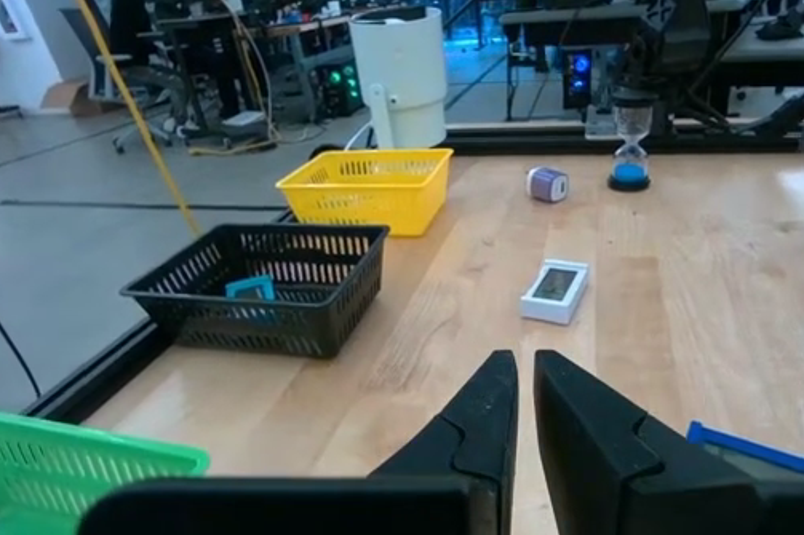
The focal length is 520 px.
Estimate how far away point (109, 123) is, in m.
4.724
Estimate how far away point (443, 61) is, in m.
0.624
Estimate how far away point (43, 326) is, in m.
2.012
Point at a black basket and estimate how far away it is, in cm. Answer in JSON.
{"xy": [320, 261], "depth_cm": 41.5}
